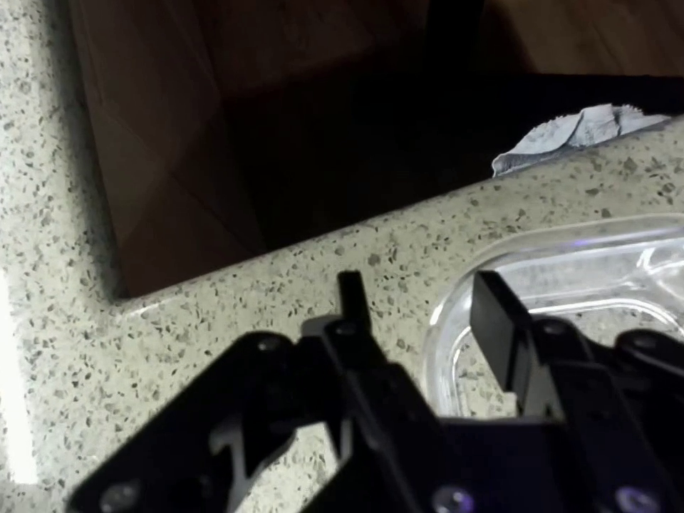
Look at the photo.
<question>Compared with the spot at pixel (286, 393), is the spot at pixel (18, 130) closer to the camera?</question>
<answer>nope</answer>
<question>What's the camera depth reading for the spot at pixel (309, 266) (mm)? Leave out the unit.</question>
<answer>239</answer>
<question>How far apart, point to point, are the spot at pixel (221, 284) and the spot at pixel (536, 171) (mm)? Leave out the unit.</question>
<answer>153</answer>
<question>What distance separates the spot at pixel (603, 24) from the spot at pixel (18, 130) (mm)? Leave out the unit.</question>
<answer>1306</answer>
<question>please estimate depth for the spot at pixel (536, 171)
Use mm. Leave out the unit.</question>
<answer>241</answer>
